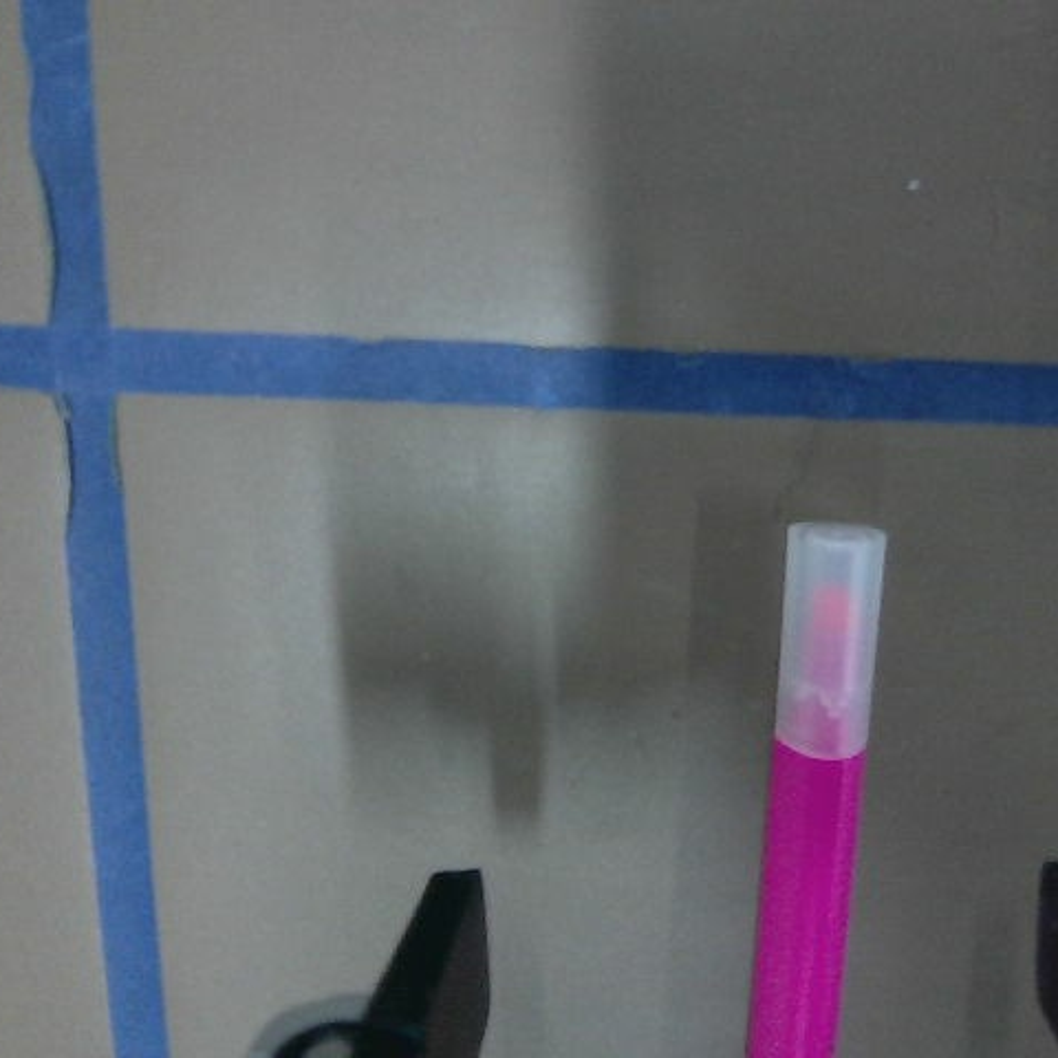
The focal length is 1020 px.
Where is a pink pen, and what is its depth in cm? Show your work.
Location: (832, 560)
Endpoints: (770, 788), (857, 796)
Size in the image = sqrt((857 - 770)**2 + (796 - 788)**2) = 87 px
Real size ~ 1.5 cm
Depth = focal length * real size / size in the image = 1020 * 1.5 / 87 = 17.6 cm
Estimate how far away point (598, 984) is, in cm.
18.8
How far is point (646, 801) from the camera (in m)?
0.180
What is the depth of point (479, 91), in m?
0.154
